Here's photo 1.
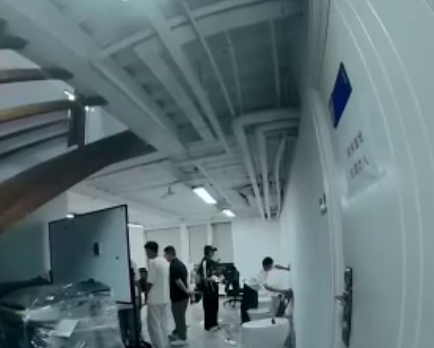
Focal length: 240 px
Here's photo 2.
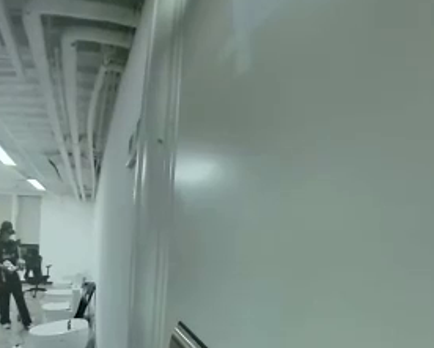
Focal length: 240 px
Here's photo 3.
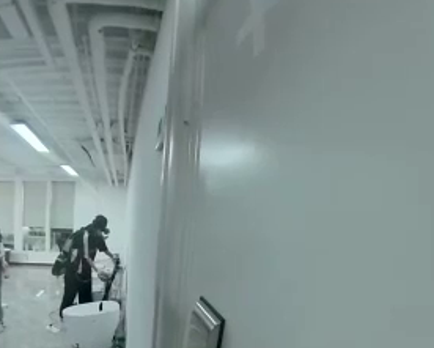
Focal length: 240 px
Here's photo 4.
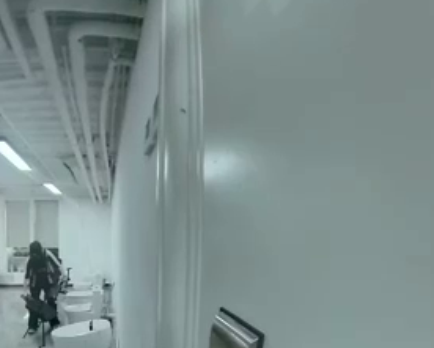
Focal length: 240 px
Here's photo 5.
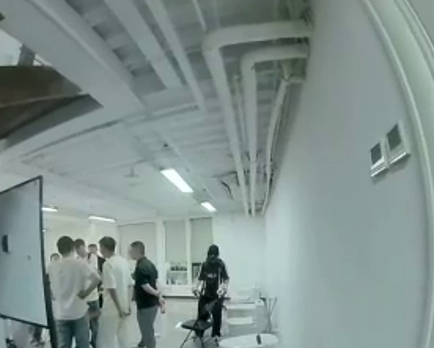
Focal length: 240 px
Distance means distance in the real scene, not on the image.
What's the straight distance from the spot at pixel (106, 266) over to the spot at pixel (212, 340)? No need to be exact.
about 2.3 m
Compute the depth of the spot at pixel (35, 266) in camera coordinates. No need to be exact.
about 1.0 m
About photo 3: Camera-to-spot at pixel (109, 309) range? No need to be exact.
about 2.1 m
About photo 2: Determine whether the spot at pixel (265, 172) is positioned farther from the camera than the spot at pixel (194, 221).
no
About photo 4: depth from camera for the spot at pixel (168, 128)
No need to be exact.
about 0.4 m
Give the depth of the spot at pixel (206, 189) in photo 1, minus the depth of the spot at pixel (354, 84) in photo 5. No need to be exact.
3.2 m
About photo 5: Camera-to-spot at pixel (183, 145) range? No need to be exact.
about 3.0 m
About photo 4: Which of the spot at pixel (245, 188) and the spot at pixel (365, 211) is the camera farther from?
the spot at pixel (245, 188)
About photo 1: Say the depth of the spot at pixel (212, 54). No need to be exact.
about 1.7 m
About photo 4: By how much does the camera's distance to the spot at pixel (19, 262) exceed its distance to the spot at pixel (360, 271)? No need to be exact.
about 3.0 m
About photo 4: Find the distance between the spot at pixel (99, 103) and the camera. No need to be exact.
about 2.0 m
